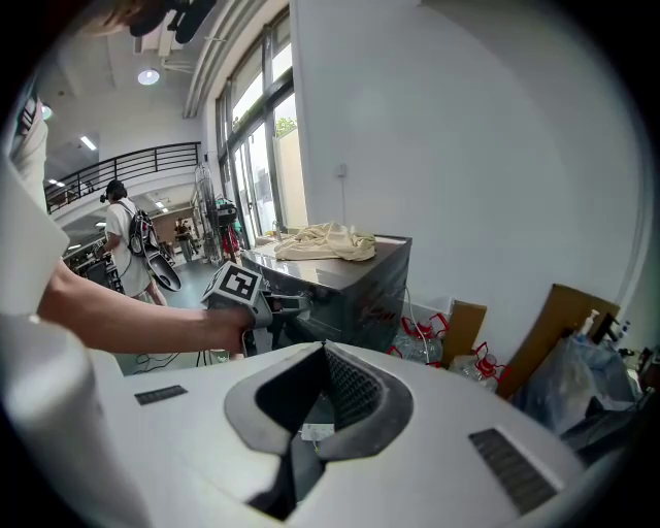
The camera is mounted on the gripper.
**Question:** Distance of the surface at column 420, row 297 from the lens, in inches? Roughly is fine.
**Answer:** Estimated at 36 in.

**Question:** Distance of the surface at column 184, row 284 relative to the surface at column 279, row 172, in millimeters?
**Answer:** Around 2853 mm, point to point.

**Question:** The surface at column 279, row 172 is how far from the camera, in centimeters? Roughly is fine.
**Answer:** Somewhere near 186 cm.

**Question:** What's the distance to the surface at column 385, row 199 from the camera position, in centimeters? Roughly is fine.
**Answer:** Its depth is about 86 cm.

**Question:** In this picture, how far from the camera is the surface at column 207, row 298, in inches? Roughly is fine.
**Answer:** Estimated at 8 in.

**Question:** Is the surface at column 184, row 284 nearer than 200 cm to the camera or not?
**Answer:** No

